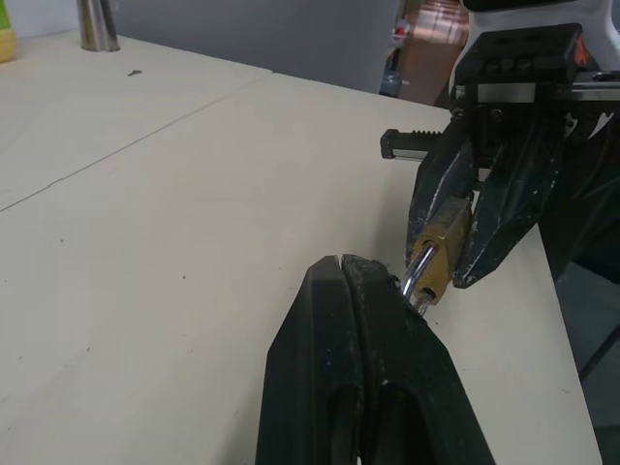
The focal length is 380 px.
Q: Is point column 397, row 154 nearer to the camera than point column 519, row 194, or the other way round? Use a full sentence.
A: In this photo, of point column 519, row 194 and point column 397, row 154, the one closer to the camera is point column 519, row 194.
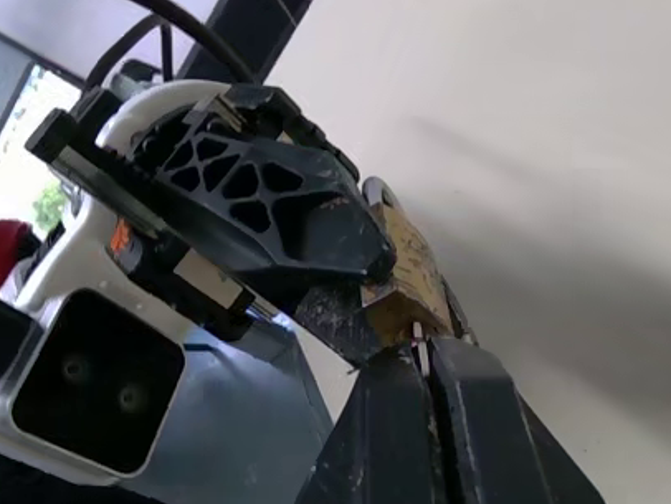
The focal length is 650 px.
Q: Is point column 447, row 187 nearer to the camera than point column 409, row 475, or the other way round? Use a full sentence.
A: In this photo, of point column 409, row 475 and point column 447, row 187, the one closer to the camera is point column 409, row 475.
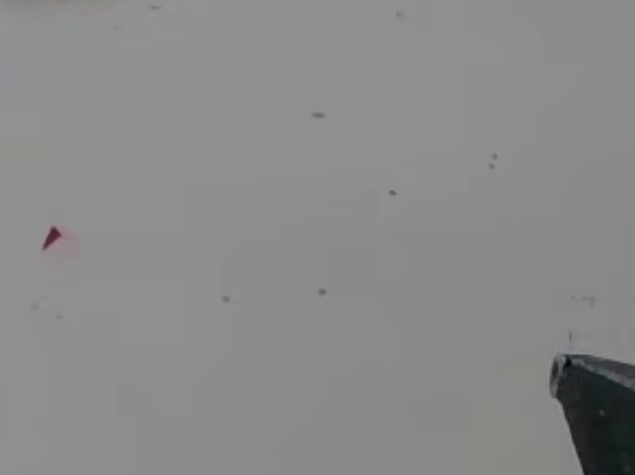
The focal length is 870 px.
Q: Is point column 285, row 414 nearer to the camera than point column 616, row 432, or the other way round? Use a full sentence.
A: In this photo, of point column 616, row 432 and point column 285, row 414, the one closer to the camera is point column 616, row 432.
